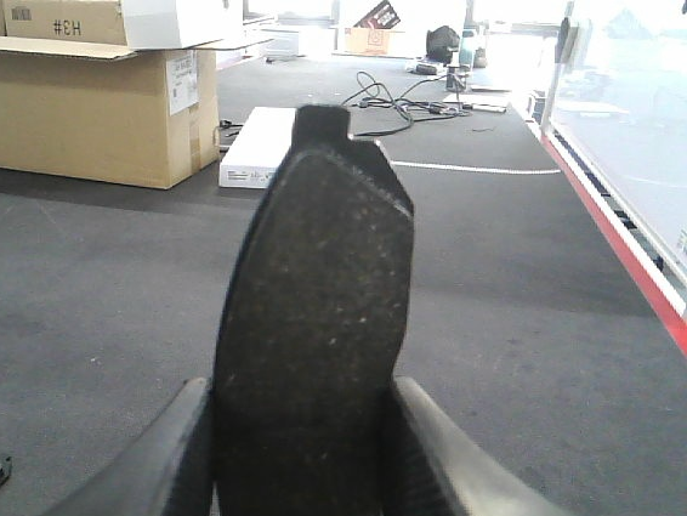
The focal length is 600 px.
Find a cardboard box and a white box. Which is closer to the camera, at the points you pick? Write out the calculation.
Cardboard box: at (132, 23), depth ≈ 94.8 cm
White box: at (254, 157), depth ≈ 116.9 cm
Comparison: 94.8 < 116.9
Closer to the camera: cardboard box
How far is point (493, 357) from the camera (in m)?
0.649
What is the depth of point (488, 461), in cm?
9.0
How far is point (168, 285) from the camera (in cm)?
77.7
